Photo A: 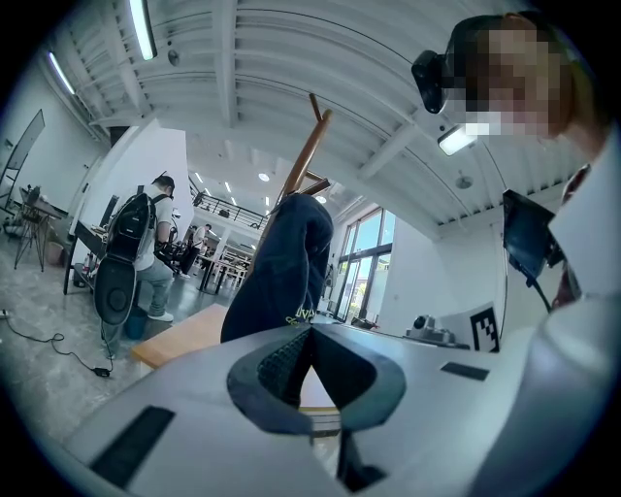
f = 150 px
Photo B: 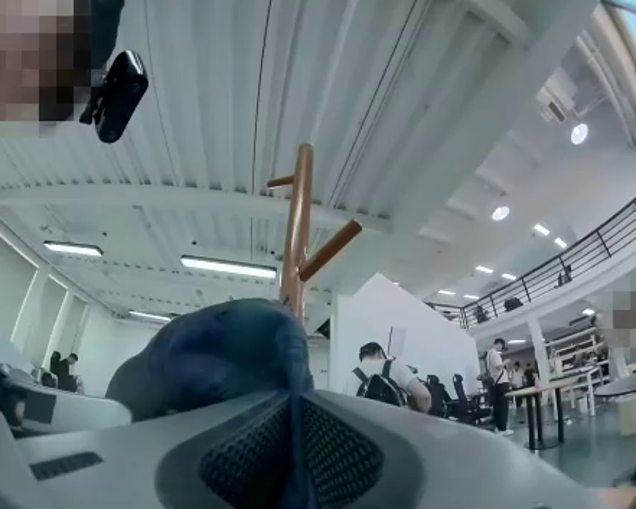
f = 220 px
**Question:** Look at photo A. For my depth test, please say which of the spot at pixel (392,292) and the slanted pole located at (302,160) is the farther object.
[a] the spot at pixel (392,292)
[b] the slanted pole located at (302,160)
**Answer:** [a] the spot at pixel (392,292)

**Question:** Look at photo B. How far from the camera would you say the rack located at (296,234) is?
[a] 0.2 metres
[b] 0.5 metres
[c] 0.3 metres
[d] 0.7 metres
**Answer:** [c] 0.3 metres

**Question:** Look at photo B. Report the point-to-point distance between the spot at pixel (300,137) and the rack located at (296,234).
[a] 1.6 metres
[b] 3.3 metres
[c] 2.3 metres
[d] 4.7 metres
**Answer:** [a] 1.6 metres

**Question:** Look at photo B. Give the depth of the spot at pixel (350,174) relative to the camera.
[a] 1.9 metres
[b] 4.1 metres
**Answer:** [a] 1.9 metres

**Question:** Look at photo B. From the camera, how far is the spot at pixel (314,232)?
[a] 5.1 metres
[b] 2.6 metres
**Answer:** [b] 2.6 metres

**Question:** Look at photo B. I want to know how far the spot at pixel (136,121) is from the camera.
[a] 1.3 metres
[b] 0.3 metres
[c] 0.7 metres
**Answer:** [a] 1.3 metres

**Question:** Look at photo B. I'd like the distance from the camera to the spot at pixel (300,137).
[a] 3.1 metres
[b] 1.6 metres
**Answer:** [b] 1.6 metres

